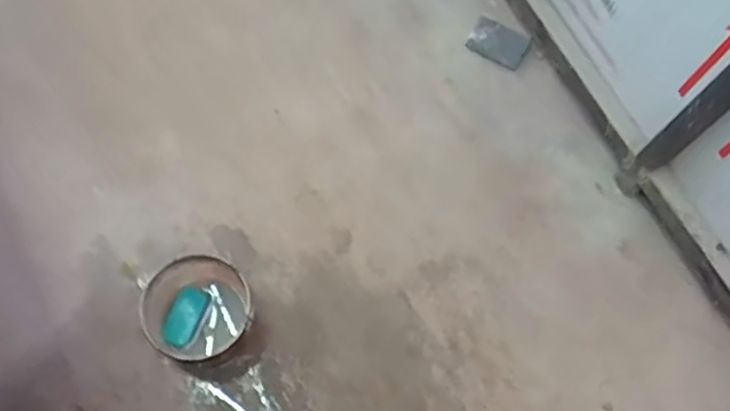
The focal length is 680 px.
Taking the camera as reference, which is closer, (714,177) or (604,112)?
(714,177)

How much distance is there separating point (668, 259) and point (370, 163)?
2.370ft

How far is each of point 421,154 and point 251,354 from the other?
2.073 ft

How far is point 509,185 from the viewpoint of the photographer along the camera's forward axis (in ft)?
5.349

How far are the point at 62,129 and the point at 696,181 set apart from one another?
1.424m

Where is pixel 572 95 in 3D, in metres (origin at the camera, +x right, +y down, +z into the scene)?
(0.485, -0.257, 1.580)

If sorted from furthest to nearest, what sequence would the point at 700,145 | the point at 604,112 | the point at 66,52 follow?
the point at 66,52
the point at 604,112
the point at 700,145

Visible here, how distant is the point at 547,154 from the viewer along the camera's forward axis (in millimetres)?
1606

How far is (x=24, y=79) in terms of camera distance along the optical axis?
172.6 centimetres

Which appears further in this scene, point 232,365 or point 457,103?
point 457,103

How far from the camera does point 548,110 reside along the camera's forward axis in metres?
1.592

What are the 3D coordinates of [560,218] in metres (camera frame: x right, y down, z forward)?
(0.467, 0.032, 1.606)

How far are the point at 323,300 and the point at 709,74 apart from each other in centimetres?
90.2

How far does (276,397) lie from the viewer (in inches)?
54.63

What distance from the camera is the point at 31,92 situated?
1.684 m

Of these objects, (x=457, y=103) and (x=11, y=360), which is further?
(x=457, y=103)

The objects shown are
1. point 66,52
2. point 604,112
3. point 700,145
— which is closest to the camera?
point 700,145

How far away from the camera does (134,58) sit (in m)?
1.810

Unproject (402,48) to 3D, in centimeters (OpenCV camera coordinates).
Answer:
(9.0, -38.2, 164.0)

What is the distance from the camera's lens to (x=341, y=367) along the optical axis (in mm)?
1425

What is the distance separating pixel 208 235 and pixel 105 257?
0.250 metres

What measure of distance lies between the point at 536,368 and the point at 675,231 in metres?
0.441

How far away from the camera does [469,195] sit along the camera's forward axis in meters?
1.645
